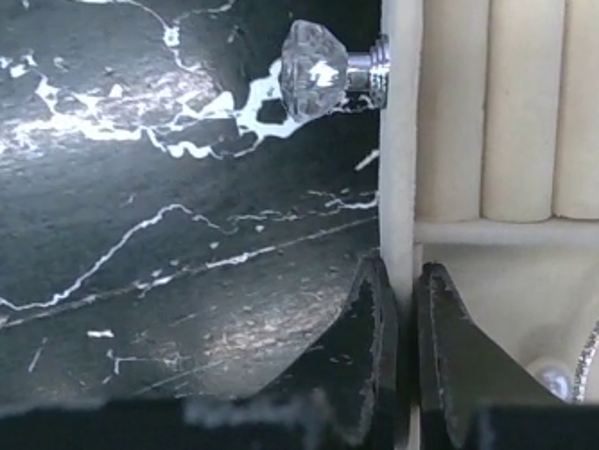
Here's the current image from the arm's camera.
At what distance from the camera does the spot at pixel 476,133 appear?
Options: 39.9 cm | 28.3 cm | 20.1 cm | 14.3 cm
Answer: 14.3 cm
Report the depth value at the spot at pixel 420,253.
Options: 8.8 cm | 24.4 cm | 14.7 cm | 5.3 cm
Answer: 14.7 cm
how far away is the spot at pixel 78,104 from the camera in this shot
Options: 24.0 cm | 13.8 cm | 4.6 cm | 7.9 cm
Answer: 24.0 cm
